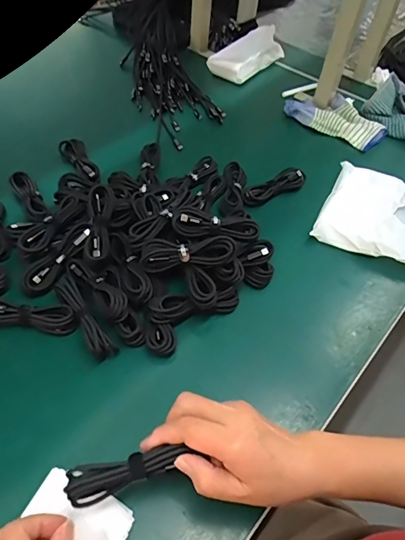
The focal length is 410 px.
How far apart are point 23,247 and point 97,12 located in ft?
2.653

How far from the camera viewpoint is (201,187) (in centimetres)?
62.0

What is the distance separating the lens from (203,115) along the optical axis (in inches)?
30.03

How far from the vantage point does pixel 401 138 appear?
0.755 meters

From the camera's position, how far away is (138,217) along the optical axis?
0.526 meters

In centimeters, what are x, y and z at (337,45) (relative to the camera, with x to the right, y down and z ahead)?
(23.6, -39.2, 71.4)

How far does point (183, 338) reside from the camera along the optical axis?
48.9cm

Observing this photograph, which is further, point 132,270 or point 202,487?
point 132,270

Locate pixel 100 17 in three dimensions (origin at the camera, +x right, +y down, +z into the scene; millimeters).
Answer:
(-250, -621, 1007)

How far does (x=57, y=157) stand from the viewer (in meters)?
0.662

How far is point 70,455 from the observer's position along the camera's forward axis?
39.8 centimetres

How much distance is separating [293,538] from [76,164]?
564 mm

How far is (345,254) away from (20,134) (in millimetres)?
579

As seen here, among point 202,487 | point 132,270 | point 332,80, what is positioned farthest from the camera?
point 332,80

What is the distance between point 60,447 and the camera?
399 mm

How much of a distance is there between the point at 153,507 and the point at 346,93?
0.818 m

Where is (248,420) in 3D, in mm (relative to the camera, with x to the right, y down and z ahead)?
(35, 115, 314)

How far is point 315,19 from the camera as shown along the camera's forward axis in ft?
4.129

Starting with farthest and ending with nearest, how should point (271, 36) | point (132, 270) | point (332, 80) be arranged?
point (271, 36)
point (332, 80)
point (132, 270)

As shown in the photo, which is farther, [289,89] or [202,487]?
[289,89]

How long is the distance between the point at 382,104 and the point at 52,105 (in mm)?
629

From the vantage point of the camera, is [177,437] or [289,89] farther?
[289,89]

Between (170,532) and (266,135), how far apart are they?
0.618m
